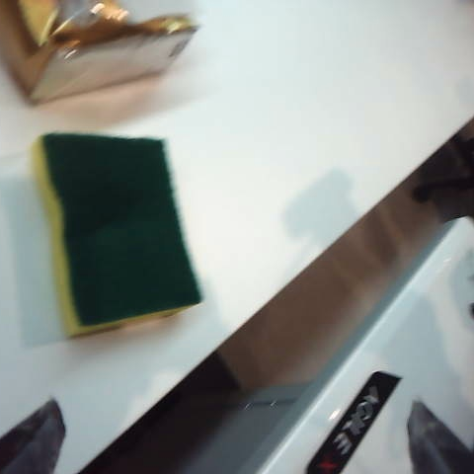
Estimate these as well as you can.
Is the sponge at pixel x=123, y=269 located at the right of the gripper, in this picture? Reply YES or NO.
NO
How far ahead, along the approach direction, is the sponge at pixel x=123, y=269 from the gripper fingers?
13.3 cm
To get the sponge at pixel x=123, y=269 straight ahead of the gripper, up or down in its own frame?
down
